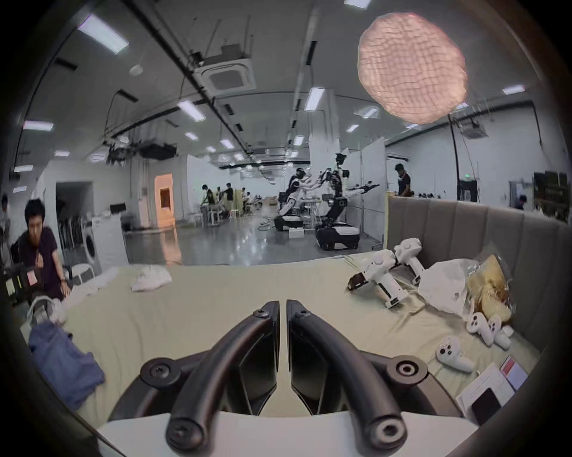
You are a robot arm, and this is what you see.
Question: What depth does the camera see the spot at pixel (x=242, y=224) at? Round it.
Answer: roughly 5.2 m

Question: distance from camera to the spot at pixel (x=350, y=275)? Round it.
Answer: roughly 0.7 m

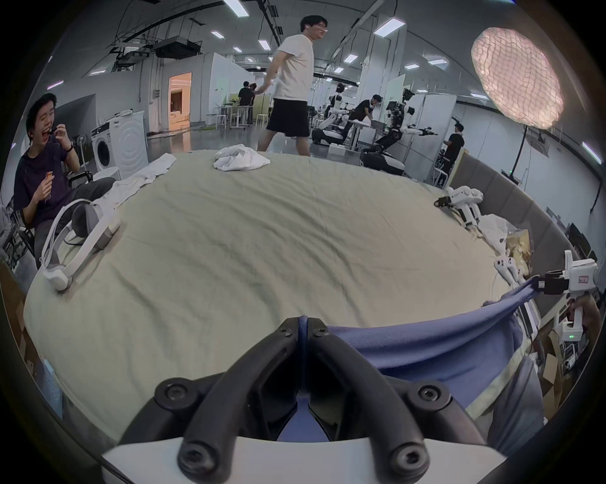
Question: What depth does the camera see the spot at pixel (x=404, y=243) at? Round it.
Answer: roughly 0.4 m

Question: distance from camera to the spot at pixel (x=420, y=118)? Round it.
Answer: roughly 2.3 m

